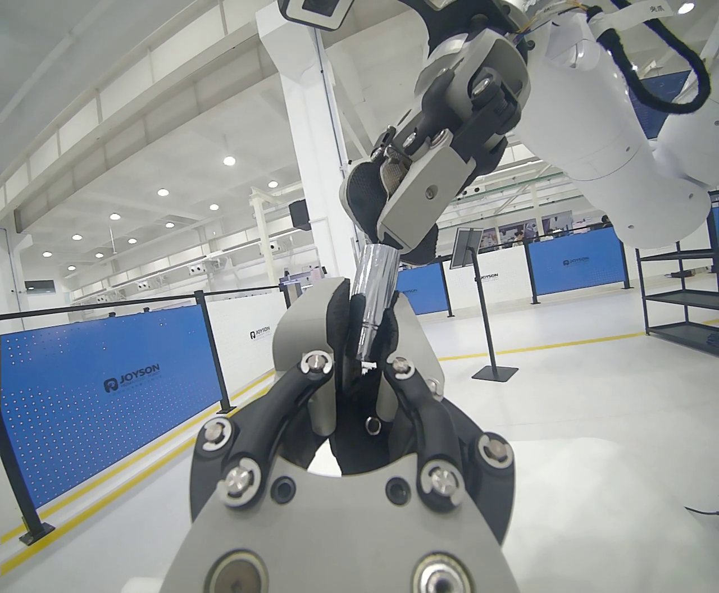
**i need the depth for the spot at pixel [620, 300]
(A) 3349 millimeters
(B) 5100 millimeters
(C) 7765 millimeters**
A

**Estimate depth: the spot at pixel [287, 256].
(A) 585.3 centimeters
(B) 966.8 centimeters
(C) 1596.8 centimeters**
A

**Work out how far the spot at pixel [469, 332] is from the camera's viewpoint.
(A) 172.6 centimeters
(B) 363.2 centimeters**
B

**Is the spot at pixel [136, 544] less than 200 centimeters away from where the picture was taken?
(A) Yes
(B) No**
A

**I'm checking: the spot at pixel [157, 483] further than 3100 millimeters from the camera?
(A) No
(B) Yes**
A

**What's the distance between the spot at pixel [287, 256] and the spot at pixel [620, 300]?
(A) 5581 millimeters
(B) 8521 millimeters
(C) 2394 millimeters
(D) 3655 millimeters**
A

